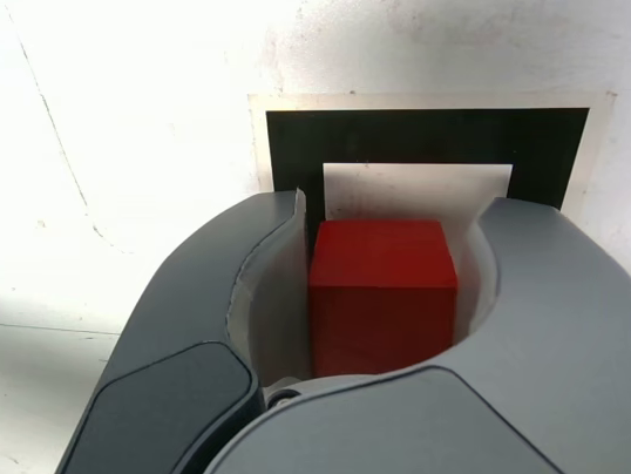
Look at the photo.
- How far does the camera sit from point (205, 103)?
- About 149 millimeters
- Camera distance of point (204, 29)?
- About 136 millimeters
- Compute the norm of the vector from point (0, 261) to point (561, 106).
- About 231 millimeters
- Is point (246, 141) more in the foreground than point (252, 15)? Yes or no?
- No
- Find the depth of point (561, 106).
- About 135 millimeters
